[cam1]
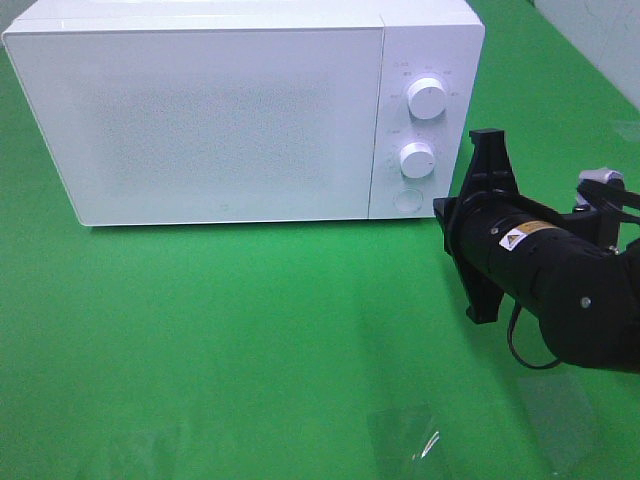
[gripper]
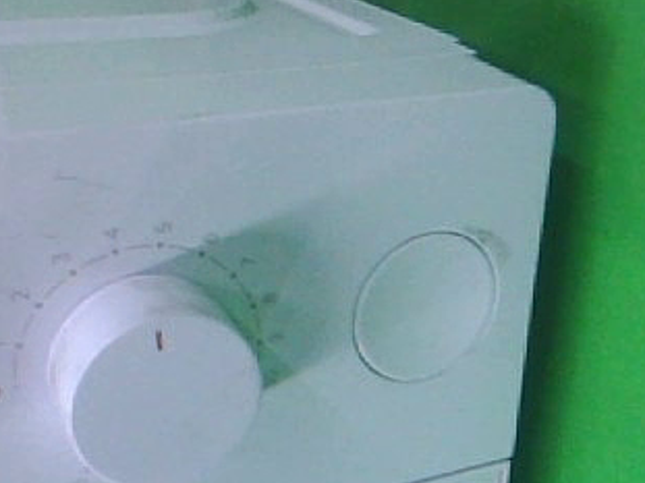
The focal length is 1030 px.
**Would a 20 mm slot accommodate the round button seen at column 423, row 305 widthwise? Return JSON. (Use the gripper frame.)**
{"value": false}

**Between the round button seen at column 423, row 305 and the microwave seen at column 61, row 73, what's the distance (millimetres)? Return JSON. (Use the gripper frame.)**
{"value_mm": 86}

